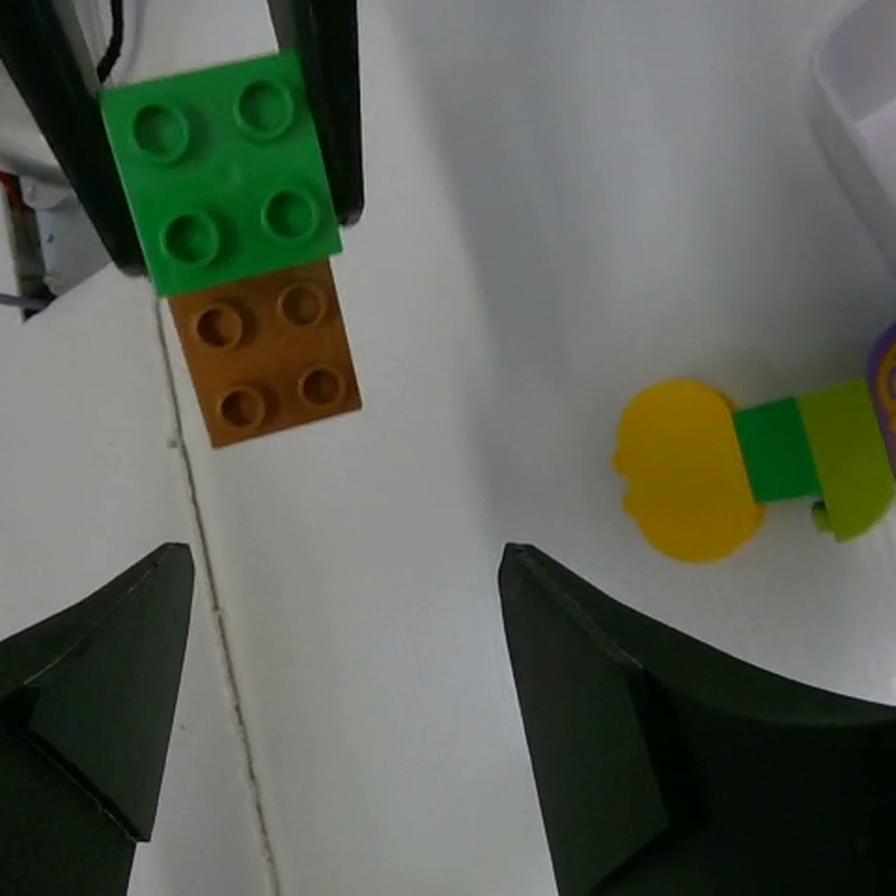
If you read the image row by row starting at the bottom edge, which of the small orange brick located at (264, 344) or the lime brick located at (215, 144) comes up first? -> the small orange brick
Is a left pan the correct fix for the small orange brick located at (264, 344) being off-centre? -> yes
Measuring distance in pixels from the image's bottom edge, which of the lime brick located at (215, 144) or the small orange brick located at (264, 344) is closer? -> the small orange brick
